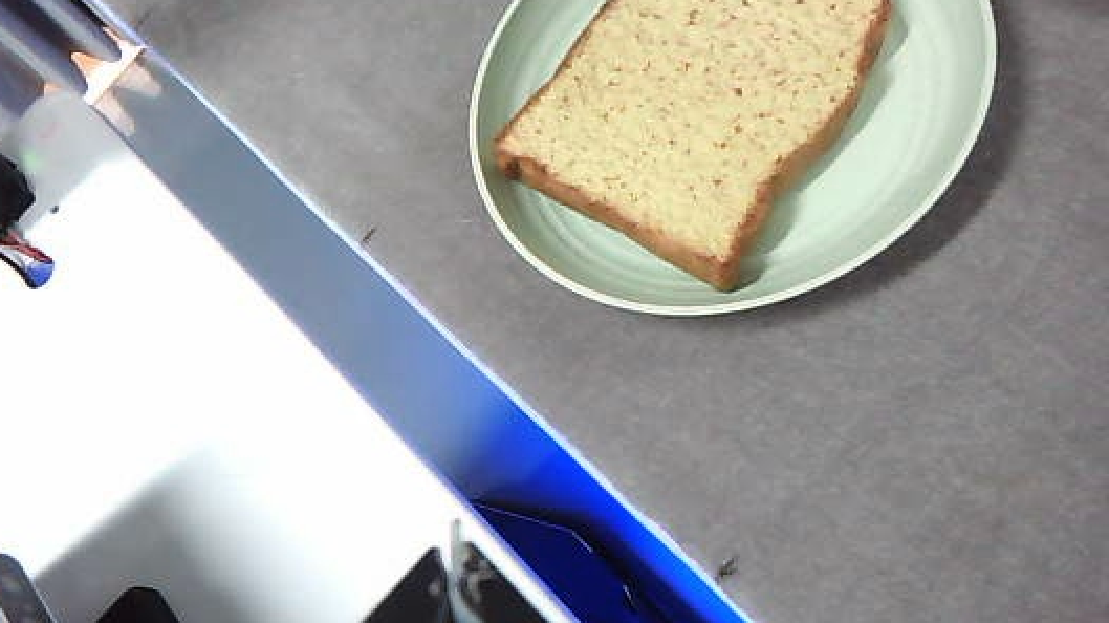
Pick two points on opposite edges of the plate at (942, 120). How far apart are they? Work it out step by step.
Actual span ≈ 20.4 cm
Edge pixels: (470, 101), (990, 101)
Span in pixels = 990 - 470 = 520 px
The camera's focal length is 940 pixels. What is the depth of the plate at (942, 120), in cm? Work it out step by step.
Distance = focal length · actual span / span in pixels = 940 · 20.4 / 520 = 36.9 cm
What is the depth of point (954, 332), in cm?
33.0
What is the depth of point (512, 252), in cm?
41.0
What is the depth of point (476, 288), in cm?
41.0
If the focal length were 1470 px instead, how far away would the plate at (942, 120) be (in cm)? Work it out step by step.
Distance = focal length · actual span / span in pixels = 1470 · 20.4 / 520 = 57.7 cm
